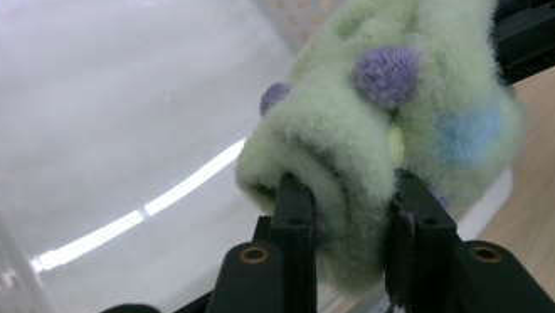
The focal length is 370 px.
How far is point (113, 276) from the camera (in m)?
0.17
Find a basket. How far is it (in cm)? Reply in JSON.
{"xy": [64, 95], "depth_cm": 19.4}
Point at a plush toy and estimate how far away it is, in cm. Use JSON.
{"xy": [382, 128], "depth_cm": 9.3}
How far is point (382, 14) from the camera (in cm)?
11.0
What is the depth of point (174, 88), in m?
0.22
